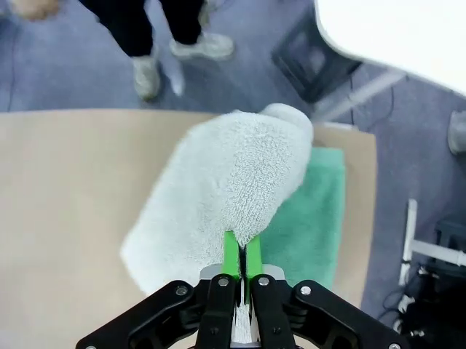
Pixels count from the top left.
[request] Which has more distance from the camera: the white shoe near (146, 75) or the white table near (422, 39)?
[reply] white shoe
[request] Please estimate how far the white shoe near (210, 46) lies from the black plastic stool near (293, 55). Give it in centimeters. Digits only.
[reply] 40
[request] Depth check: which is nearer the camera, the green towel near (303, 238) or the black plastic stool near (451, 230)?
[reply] green towel
